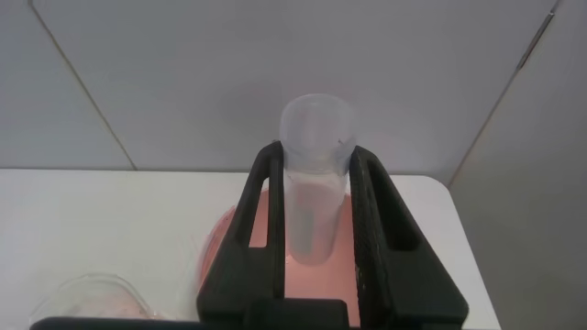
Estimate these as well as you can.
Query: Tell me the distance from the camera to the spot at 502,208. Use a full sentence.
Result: The depth of the spot at 502,208 is 0.305 metres.
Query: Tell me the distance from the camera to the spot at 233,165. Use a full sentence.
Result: The depth of the spot at 233,165 is 0.364 metres.
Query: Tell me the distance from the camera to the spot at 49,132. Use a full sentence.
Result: The depth of the spot at 49,132 is 0.336 metres.
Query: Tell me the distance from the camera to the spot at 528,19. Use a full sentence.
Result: The depth of the spot at 528,19 is 0.224 metres.
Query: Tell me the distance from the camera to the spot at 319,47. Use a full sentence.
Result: The depth of the spot at 319,47 is 0.247 metres.
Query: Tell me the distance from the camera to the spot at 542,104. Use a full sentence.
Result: The depth of the spot at 542,104 is 0.254 metres.
